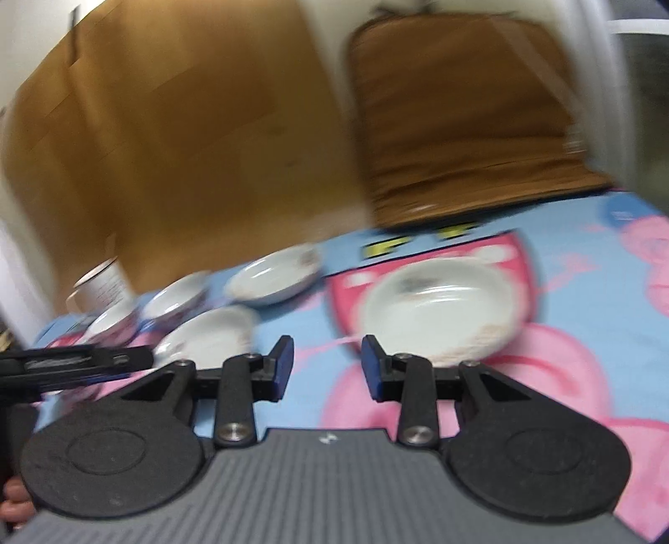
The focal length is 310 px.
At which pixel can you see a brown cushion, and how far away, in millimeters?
[460,126], 376 millimeters

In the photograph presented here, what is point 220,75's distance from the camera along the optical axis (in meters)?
0.37

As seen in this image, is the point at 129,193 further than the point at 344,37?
Yes

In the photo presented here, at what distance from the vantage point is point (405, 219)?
0.36 metres

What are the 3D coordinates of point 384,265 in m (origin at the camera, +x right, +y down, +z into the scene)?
(0.060, -0.004, 0.313)

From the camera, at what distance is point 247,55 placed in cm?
35.5

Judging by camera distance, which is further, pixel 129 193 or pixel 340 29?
pixel 129 193

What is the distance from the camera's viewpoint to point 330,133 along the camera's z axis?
41.9cm

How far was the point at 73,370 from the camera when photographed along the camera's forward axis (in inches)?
5.26

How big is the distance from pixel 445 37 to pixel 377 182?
241 mm

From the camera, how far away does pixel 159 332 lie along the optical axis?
1.135ft

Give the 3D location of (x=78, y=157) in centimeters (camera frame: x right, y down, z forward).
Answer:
(-47.2, -21.3, 43.0)

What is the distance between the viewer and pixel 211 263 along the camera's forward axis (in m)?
0.49

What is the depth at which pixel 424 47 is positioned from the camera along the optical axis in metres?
0.32

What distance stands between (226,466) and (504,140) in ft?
1.61

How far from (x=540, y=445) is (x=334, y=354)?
0.19 m

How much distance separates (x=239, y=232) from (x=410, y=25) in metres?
0.41

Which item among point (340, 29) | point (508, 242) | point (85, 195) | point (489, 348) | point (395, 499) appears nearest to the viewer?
point (395, 499)
